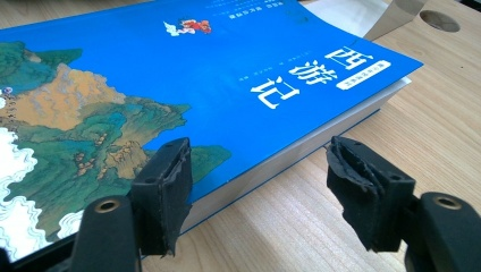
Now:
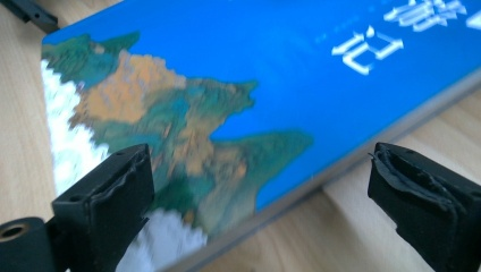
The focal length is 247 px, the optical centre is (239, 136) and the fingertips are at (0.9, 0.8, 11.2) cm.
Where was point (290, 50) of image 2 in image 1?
[219, 83]
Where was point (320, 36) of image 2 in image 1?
[243, 77]
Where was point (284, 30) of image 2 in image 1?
[216, 67]
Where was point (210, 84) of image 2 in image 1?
[148, 103]
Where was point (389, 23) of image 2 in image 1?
[292, 75]
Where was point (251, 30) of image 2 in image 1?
[188, 62]
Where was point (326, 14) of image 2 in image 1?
[249, 60]
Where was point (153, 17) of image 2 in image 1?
[98, 38]
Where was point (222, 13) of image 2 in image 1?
[165, 44]
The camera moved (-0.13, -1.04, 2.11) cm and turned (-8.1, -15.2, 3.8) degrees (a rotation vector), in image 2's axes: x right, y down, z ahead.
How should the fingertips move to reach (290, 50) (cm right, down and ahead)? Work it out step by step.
Match in image 1: (219, 83)
Lens distortion: small
Corrected for the turn = (219, 83) rotated by (8.1, 15.2, -3.8) degrees = (281, 43)
Disparity in x = 281 - 290 = -9 px, too small to triangulate
Depth ~ 12.2 cm
Right of the camera = (x - centre x) * depth / focal length = (290 - 239) * 12.2 / 247 = 2.5 cm
Down from the camera = (y - centre y) * depth / focal length = (50 - 136) * 12.2 / 247 = -4.2 cm
From the fingertips = (right, down, depth) - fingertips = (2.5, -4.2, 12.2) - (0.9, 0.8, 11.2) = (1.6, -5.0, 1.0) cm
Would closing now pinch that exact spot? no
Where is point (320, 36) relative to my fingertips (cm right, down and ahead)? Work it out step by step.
Match in image 1: (243, 77)
Lens distortion: small, but the shift is too small to rely on once the turn is undone
Depth ~ 12.3 cm
Right of the camera = (x - centre x) * depth / focal length = (320 - 239) * 12.3 / 247 = 4.0 cm
Down from the camera = (y - centre y) * depth / focal length = (36 - 136) * 12.3 / 247 = -5.0 cm
From the fingertips = (right, down, depth) - fingertips = (4.0, -5.0, 12.3) - (0.9, 0.8, 11.2) = (3.1, -5.8, 1.1) cm
Would closing now pinch that exact spot? no
